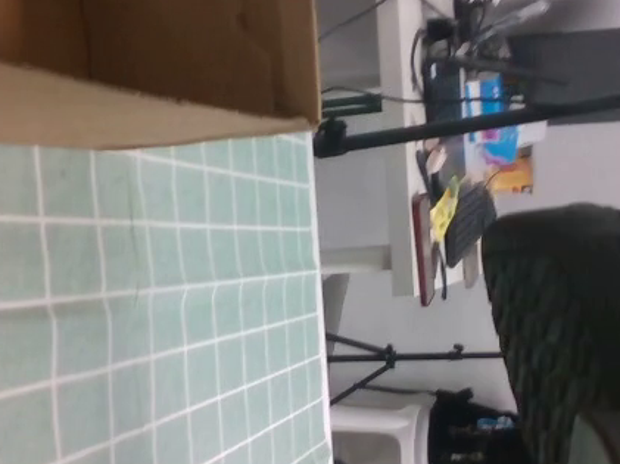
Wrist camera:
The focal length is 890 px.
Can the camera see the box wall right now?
yes
